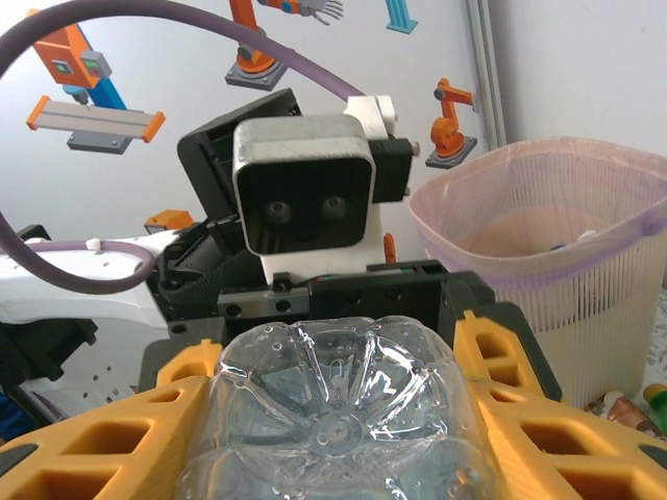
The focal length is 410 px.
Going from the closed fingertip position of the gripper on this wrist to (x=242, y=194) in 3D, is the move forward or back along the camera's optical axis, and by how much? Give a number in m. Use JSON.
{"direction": "forward", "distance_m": 0.028}

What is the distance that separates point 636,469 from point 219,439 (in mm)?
65

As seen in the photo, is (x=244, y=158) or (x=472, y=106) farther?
(x=472, y=106)

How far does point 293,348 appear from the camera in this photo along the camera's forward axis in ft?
0.30

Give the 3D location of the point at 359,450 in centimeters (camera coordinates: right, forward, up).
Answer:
(0.4, 7.0, -3.5)

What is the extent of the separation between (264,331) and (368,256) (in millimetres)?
77

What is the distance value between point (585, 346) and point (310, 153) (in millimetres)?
454

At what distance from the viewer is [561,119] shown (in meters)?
0.75

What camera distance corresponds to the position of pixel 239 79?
0.67 m

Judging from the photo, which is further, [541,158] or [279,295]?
[541,158]

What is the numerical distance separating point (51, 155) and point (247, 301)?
63.7cm

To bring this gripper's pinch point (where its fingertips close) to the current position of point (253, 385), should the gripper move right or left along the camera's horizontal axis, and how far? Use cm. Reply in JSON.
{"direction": "left", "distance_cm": 1.7}

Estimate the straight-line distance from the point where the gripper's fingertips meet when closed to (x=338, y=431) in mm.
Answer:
19

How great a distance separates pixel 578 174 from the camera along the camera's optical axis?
1.838 feet

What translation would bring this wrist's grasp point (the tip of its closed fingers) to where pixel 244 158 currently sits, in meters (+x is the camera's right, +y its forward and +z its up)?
(-0.026, 0.022, 0.060)

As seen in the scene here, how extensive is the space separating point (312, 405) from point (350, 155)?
0.07 m

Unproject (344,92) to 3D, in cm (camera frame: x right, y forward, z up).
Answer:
(0.4, 18.0, 6.9)

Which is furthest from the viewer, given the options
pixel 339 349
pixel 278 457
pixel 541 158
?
pixel 541 158

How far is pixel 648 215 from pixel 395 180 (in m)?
0.35

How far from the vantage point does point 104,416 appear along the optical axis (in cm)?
7.3

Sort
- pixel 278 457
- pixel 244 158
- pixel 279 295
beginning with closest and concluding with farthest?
pixel 278 457, pixel 244 158, pixel 279 295

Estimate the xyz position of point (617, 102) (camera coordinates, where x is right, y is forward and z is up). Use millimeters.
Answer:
(440, 633, 228)

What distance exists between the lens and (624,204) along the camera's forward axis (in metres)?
0.51

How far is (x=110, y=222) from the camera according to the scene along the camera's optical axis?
0.69m

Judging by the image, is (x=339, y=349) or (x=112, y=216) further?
(x=112, y=216)

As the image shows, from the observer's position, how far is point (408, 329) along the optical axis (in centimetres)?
9.3

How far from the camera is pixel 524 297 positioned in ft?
1.40
